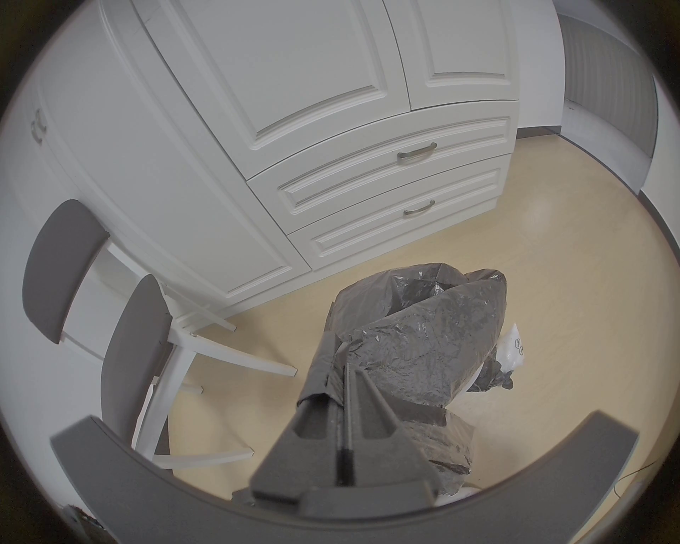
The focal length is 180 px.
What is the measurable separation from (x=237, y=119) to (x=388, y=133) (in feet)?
1.019

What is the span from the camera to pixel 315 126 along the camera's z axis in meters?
0.303

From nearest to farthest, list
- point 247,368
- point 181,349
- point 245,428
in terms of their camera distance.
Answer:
point 181,349
point 245,428
point 247,368

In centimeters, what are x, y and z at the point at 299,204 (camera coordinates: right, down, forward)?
(-10.1, -17.0, 43.6)

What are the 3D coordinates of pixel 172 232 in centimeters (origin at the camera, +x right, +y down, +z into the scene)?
(-44.7, -10.9, 37.7)

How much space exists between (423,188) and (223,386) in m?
1.001

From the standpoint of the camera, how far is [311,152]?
0.343m

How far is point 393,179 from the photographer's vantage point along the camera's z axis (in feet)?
1.423

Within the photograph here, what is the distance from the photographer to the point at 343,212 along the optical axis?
1.593 feet

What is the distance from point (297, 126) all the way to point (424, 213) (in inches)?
17.61

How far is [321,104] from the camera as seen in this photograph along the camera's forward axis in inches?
10.70

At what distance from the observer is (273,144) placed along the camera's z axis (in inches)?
12.22

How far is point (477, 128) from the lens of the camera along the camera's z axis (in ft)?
1.107

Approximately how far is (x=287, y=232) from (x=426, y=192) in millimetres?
422

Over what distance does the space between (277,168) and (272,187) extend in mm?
48

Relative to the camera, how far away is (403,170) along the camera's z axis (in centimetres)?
41.7

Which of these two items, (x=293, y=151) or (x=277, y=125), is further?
(x=293, y=151)

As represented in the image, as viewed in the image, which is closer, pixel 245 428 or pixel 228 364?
pixel 245 428

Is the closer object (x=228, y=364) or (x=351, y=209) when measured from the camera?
(x=351, y=209)

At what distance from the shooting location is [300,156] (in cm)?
34.4

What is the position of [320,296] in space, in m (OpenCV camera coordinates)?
(-0.073, 0.087, 0.676)

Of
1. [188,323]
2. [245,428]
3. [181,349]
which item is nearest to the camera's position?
[181,349]

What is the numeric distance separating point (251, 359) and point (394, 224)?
55.2 cm
